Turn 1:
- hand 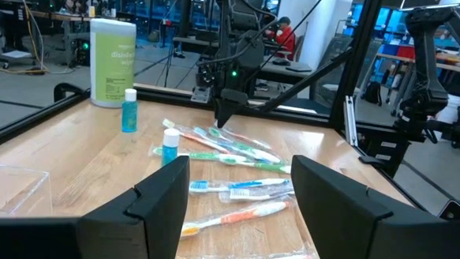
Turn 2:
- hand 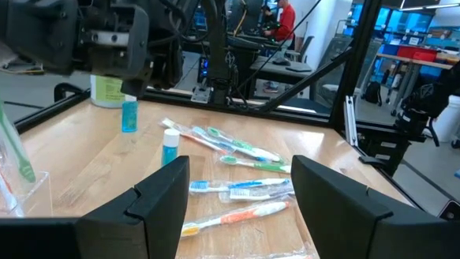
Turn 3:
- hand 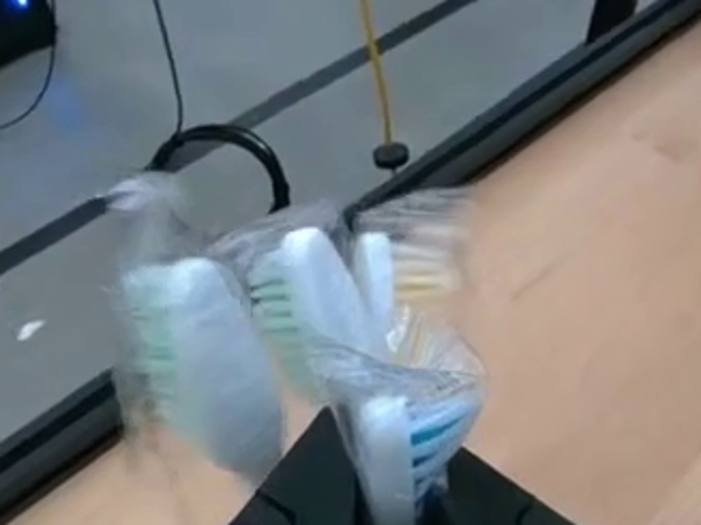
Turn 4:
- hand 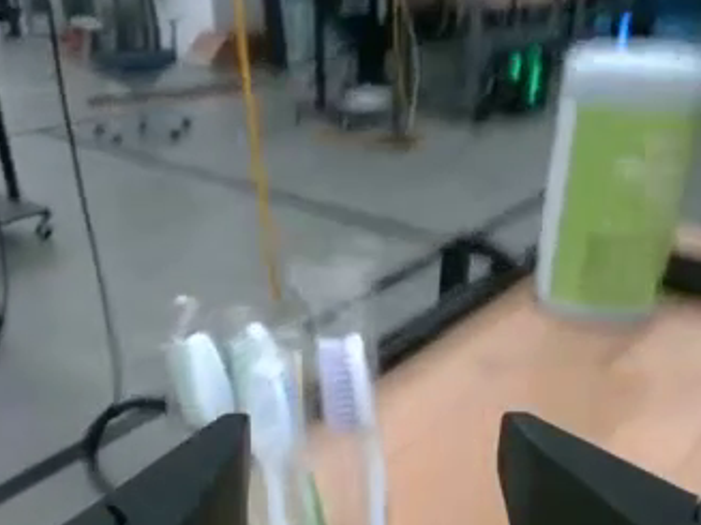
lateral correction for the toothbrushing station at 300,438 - Left.
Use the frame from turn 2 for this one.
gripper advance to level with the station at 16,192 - 0.099 meters.
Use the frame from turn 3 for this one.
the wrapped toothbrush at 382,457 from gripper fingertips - 0.033 meters.
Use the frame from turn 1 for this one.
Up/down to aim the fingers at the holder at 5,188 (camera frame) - Down.
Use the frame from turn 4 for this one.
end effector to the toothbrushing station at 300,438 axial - 0.092 meters.
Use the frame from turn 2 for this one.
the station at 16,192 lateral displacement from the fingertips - Left 0.194 meters.
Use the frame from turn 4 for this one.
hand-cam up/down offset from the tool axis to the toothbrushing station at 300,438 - Down 0.053 meters.
